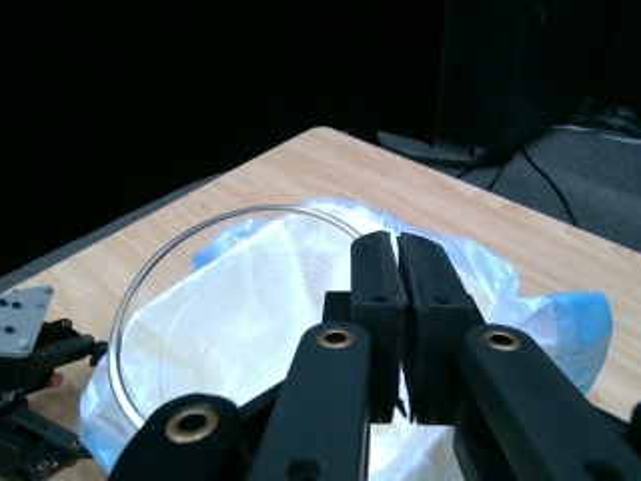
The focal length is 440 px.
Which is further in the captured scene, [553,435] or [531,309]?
[531,309]

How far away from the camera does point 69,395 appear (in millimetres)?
378

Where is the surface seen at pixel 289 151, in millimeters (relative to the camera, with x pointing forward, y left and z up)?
(637, 43, 129)

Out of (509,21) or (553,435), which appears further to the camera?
(509,21)

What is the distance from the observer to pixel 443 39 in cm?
129.9

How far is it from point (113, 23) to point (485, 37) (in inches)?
43.21

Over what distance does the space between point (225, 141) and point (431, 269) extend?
102.1 cm

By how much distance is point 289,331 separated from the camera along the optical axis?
0.935 feet

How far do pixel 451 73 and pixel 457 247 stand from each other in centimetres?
149.1

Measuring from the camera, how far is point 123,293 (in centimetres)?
46.5

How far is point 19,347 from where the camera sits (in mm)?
264

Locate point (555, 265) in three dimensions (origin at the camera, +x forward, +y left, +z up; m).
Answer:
(0.402, -0.228, -0.024)

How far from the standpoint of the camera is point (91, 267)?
1.661 ft

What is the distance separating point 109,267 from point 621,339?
511 mm

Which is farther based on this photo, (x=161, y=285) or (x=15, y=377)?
(x=161, y=285)

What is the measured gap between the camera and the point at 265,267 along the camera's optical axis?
275mm

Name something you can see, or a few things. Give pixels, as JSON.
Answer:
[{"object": "clear cup", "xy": [181, 301]}]

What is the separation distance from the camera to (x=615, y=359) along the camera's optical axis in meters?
0.322
